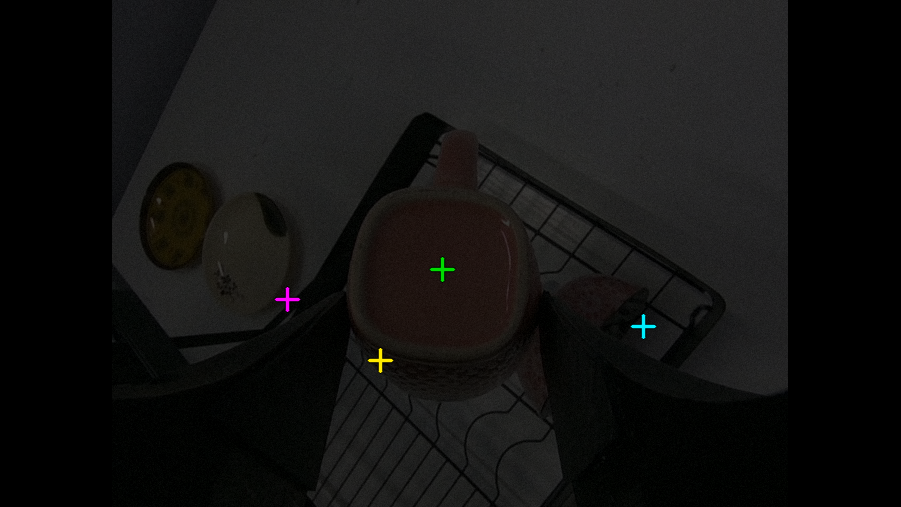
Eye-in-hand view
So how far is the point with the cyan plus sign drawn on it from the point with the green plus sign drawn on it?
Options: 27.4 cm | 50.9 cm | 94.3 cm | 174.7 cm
27.4 cm
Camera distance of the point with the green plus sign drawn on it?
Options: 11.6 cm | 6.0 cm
11.6 cm
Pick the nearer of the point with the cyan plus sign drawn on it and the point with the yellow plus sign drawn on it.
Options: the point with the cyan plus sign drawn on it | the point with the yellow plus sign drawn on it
the point with the yellow plus sign drawn on it
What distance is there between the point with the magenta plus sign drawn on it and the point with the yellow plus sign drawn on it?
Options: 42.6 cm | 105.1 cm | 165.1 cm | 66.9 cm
42.6 cm
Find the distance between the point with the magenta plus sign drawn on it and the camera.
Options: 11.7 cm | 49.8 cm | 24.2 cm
49.8 cm
